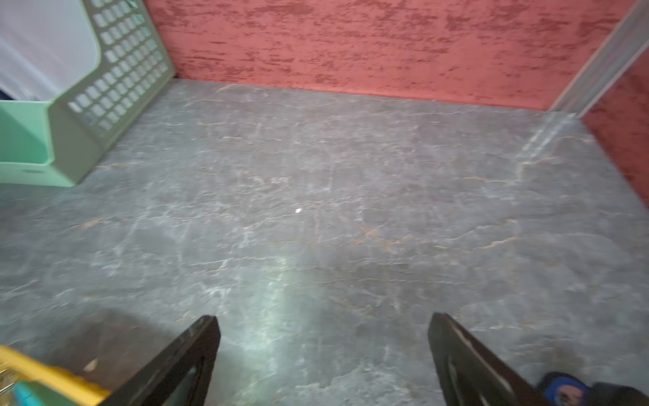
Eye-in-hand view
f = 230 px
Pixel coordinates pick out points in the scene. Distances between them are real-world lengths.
How far apart, point to point, are point (323, 331) and point (539, 275)? approximately 246 millimeters
point (164, 245) further from lens than point (462, 69)
(yes/no) no
When you look at this photo, can you tell me which of the two, point (127, 129) or point (323, 331), is positioned farther away from the camera that took it? point (127, 129)
Tell me how far into the scene point (167, 102) sits, measured from the camera. approximately 465 millimeters
Range to point (341, 252)? approximately 273 millimeters
Let me know the depth of point (539, 275). approximately 253 millimeters
